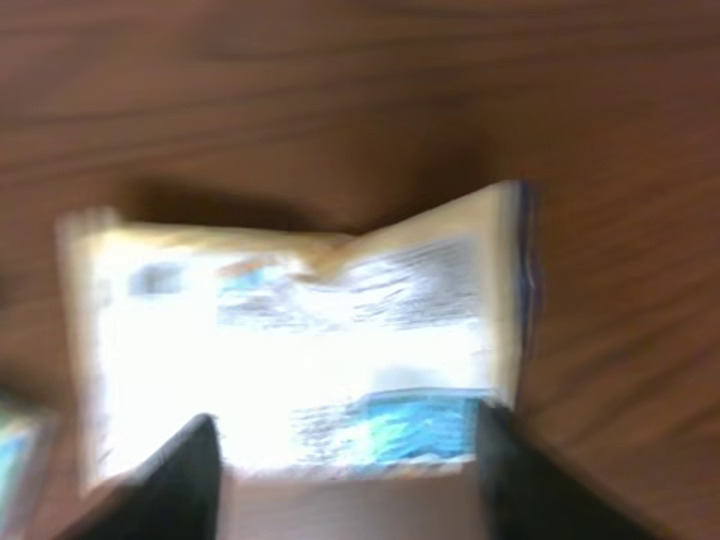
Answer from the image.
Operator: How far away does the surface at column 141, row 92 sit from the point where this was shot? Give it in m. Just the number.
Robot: 0.281
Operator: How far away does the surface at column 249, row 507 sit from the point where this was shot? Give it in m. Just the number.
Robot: 0.252
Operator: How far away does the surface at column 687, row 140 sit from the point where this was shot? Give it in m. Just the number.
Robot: 0.264
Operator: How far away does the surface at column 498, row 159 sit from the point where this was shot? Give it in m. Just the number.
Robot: 0.267
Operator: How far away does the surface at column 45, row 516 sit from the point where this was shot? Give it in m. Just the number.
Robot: 0.256
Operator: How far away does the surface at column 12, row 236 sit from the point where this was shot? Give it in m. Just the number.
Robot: 0.275
